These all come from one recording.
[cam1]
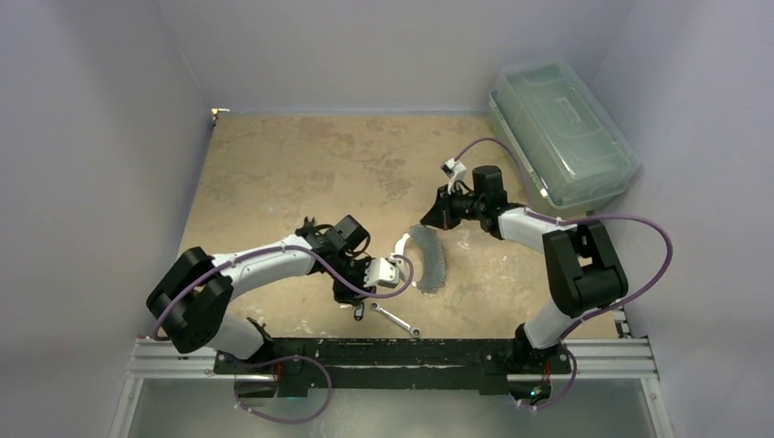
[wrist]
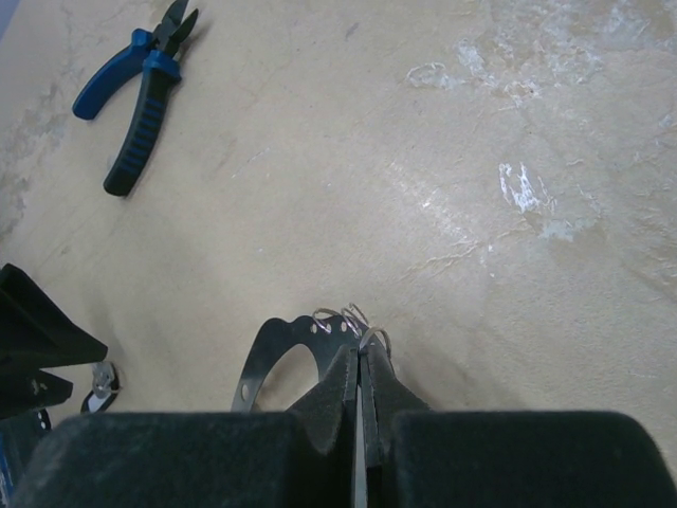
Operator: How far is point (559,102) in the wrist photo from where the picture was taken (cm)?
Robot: 19.2
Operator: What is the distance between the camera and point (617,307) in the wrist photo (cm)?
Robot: 16.7
